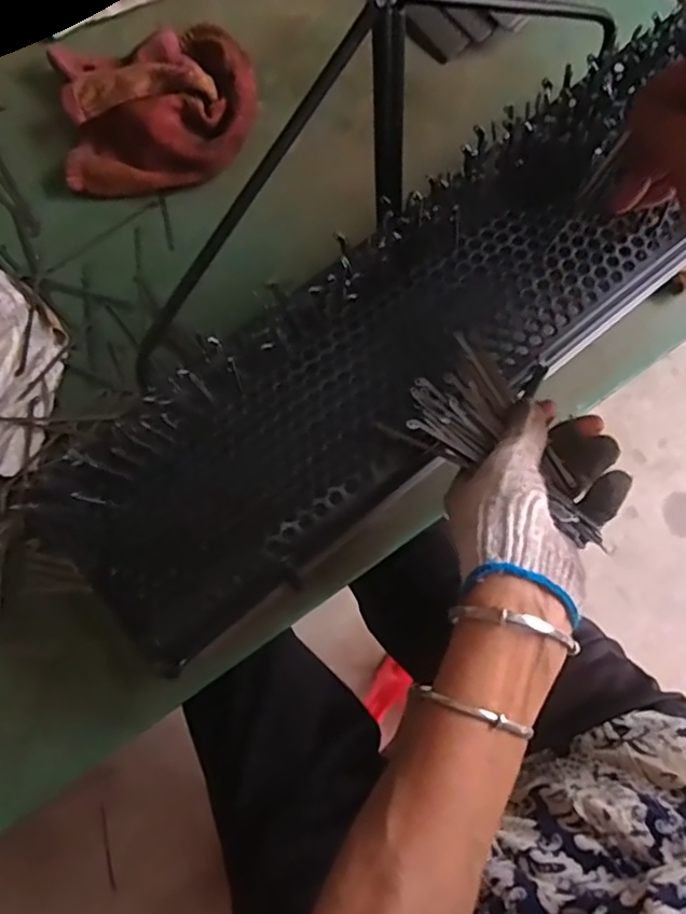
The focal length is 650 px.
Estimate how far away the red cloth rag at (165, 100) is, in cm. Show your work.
Endpoints: (63, 109), (257, 82)
Actual span ≈ 16.8 cm
Apparent span = √((257 - 63)² + (109 - 82)²) = 196 px
Distance from the camera = focal length × actual span / apparent span = 650 × 16.8 / 196 = 55.7 cm
